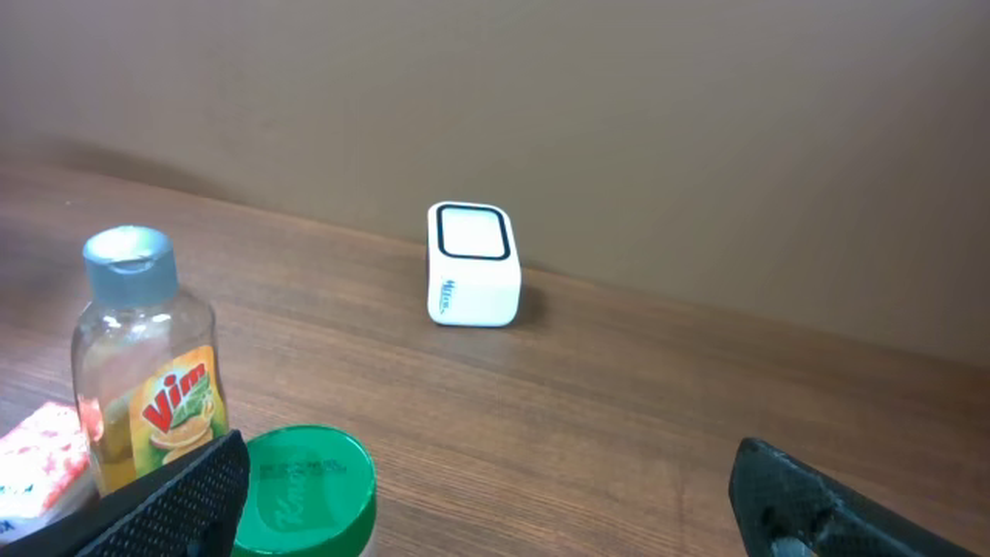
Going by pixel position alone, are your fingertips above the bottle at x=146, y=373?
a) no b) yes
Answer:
a)
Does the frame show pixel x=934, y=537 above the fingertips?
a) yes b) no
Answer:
b)
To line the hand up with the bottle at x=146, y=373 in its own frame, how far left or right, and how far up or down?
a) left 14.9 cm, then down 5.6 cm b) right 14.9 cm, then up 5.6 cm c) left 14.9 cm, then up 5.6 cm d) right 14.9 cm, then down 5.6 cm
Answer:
a)
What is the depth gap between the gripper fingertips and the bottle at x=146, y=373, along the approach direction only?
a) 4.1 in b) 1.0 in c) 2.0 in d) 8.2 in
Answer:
a)
